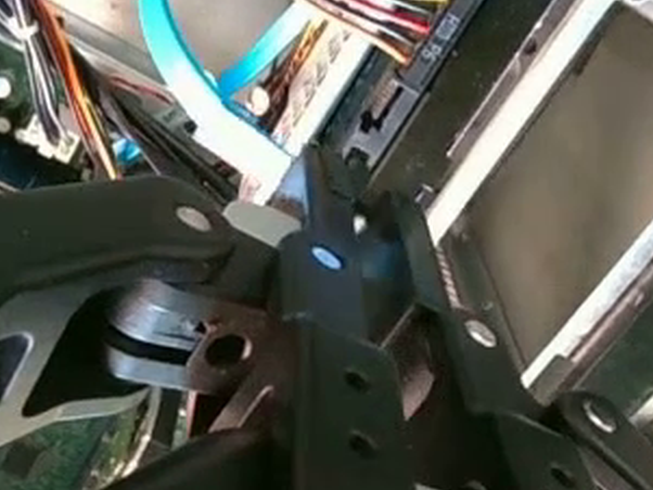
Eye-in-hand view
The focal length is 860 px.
Q1. the depth at the spot at pixel x=454, y=413?
1) 11 centimeters
2) 22 centimeters
3) 3 centimeters
4) 6 centimeters
A1. 1

Q2. Estimate how far the spot at pixel x=291, y=14 lies from the spot at pixel x=469, y=18 in the physical scene.
1) 10 centimeters
2) 16 centimeters
A2. 1

Q3. Give me the depth of the spot at pixel x=246, y=324.
1) 6 centimeters
2) 23 centimeters
3) 11 centimeters
A3. 3

Q4. Please determine how far apart the spot at pixel x=79, y=148 and the spot at pixel x=246, y=324 are.
1) 23 centimeters
2) 11 centimeters
3) 3 centimeters
4) 5 centimeters
A4. 1

Q5. How far is the spot at pixel x=469, y=18 from me, looking through this camera?
1) 2 centimeters
2) 19 centimeters
3) 9 centimeters
4) 4 centimeters
A5. 2

